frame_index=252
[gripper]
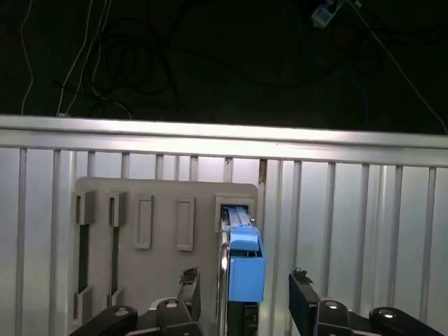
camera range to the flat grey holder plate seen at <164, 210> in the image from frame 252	12.2 in.
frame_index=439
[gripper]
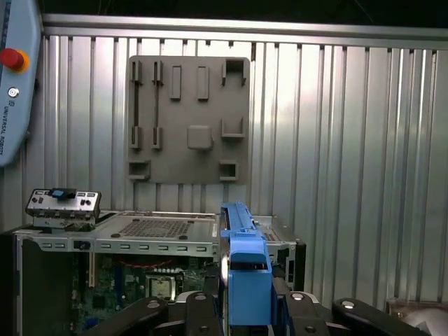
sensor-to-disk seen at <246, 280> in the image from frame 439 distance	5.1 in.
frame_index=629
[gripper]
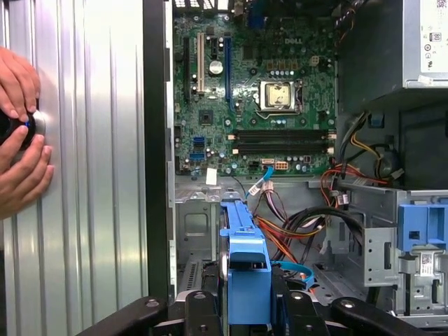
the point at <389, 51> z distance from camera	11.7 in.
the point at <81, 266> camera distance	17.0 in.
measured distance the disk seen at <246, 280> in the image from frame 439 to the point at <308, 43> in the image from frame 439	18.3 in.
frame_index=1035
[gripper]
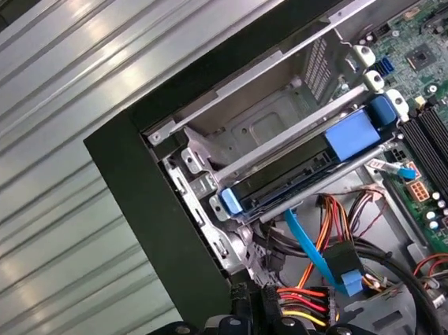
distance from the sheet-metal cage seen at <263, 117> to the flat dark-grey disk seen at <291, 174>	6.5 in.
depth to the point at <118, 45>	15.3 in.
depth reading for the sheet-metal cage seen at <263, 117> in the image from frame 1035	13.7 in.
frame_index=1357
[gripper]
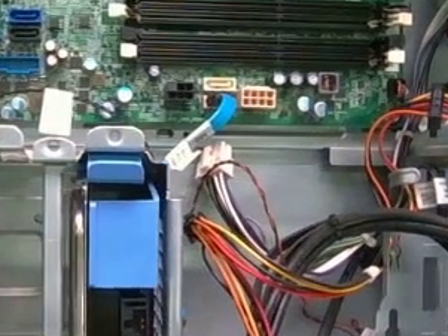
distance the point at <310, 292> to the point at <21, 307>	6.1 in.
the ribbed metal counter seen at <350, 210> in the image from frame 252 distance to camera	12.6 in.
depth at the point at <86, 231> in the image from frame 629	17.0 in.
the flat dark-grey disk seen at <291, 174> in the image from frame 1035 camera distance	7.7 in.
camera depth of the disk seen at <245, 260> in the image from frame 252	6.4 in.
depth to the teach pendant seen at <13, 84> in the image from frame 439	17.3 in.
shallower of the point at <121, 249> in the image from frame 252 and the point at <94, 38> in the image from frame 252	The point at <121, 249> in the image from frame 252.
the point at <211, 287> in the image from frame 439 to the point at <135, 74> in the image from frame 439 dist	16.0 in.
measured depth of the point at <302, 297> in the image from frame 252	4.6 in.
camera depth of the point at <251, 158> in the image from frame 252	12.5 in.
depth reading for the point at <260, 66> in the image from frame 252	43.7 in.
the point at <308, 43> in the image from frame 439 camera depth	18.9 in.
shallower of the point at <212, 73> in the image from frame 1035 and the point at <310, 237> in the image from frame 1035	The point at <212, 73> in the image from frame 1035.
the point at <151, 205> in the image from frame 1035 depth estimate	7.5 in.
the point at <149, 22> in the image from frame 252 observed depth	43.7 in.
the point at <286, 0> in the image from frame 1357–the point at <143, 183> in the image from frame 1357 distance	7.3 in.
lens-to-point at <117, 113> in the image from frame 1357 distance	12.2 in.
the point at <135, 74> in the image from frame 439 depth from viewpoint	17.6 in.
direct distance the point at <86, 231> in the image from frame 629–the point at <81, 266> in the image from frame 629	2.2 in.
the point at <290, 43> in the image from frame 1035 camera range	7.3 in.
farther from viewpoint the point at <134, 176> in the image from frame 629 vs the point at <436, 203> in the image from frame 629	The point at <134, 176> in the image from frame 629.
